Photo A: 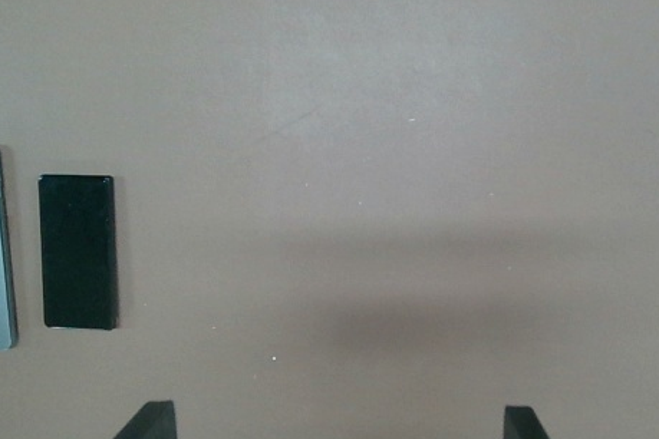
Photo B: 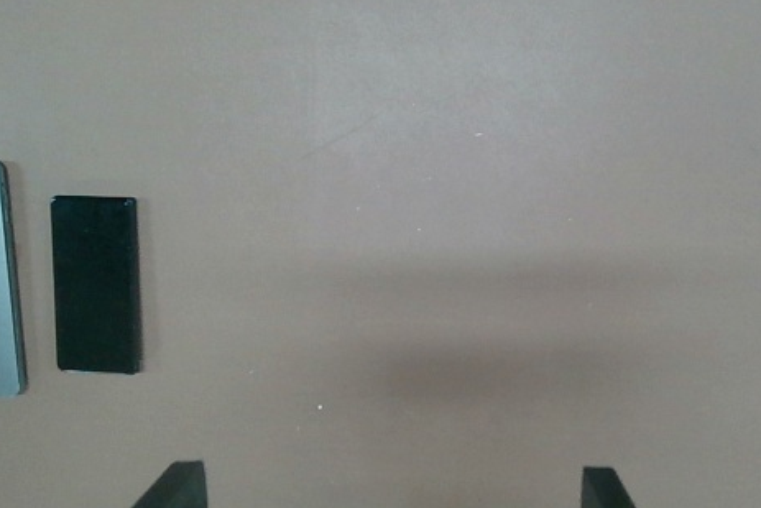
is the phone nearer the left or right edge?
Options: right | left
left
